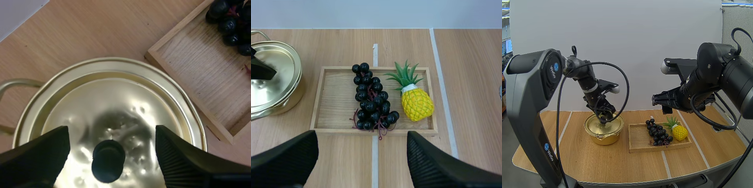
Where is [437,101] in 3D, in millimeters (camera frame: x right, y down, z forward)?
(145, 19, 377)

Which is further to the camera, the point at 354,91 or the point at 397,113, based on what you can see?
the point at 354,91

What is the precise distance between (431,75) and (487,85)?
0.460 feet

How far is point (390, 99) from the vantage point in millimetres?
374

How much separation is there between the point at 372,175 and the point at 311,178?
119 mm

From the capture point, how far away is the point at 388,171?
1.043 ft

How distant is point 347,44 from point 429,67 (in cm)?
23.3

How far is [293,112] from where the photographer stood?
37.4 cm

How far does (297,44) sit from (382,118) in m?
0.33

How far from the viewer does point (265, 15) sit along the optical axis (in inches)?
17.32

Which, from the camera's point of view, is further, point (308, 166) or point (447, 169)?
point (308, 166)

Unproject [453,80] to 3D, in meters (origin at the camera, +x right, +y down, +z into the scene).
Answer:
(0.194, -0.032, 0.399)

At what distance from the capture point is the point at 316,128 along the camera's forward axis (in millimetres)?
347

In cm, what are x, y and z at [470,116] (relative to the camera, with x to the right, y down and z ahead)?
(21.4, 5.1, 36.1)

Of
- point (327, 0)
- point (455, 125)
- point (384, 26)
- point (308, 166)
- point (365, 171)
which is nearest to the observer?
point (308, 166)

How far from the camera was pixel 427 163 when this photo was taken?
0.253 ft

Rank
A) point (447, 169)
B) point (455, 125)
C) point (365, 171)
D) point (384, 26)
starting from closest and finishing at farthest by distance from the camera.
point (447, 169) < point (365, 171) < point (455, 125) < point (384, 26)

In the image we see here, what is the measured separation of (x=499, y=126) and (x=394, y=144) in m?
0.24

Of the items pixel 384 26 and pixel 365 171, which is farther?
pixel 384 26

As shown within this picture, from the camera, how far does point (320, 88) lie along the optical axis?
375 mm

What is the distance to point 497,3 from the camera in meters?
0.40

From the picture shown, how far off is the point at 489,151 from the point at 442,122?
0.360 feet

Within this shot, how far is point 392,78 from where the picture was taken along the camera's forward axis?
366mm
